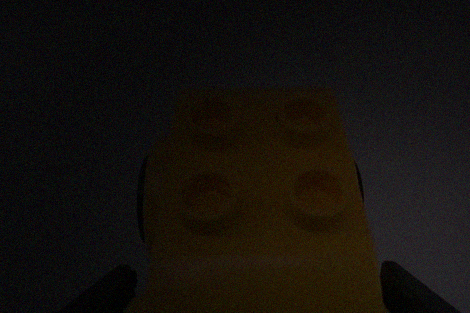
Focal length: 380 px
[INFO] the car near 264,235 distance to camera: 61 millimeters.
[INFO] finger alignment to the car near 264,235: Right: 1 millimeter; up: 33 millimeters.
